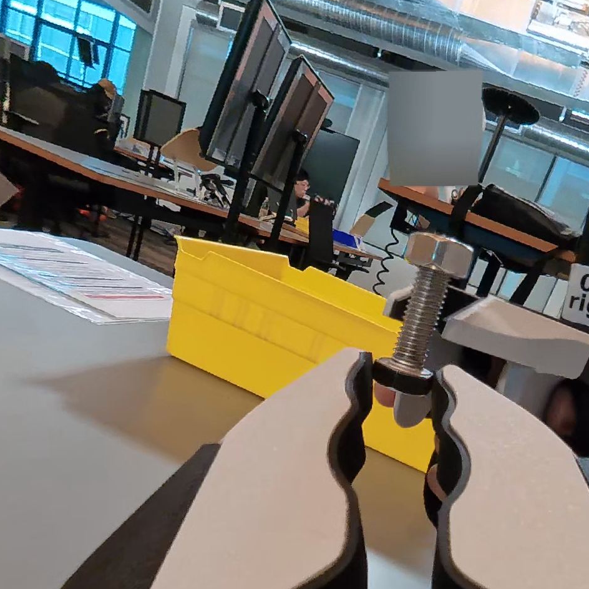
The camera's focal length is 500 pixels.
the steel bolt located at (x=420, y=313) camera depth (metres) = 0.136
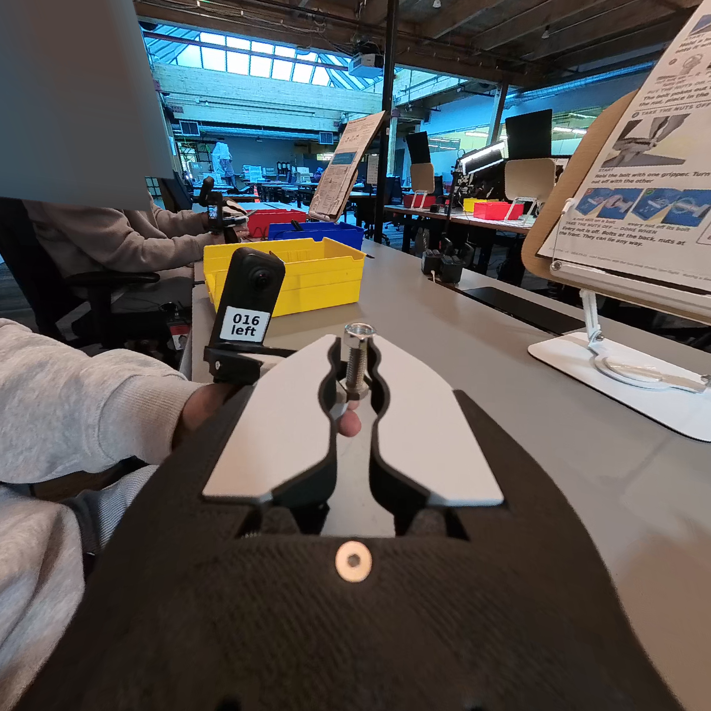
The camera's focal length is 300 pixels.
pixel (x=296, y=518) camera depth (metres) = 0.239
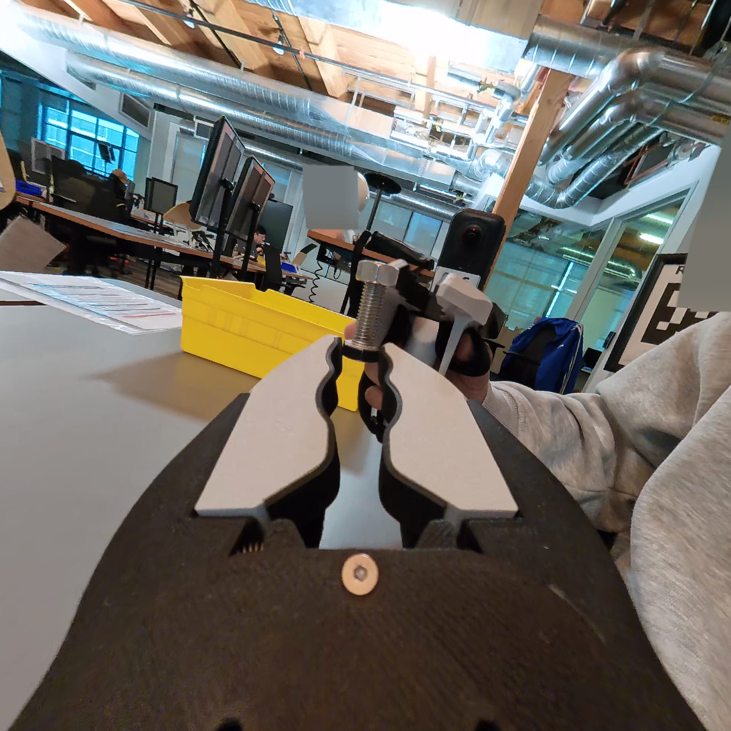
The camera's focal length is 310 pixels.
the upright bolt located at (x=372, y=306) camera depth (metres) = 0.128
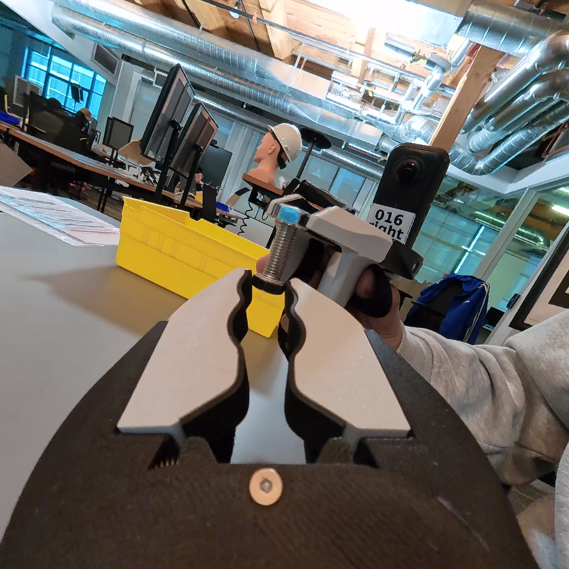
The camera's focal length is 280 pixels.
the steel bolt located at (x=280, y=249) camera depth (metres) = 0.129
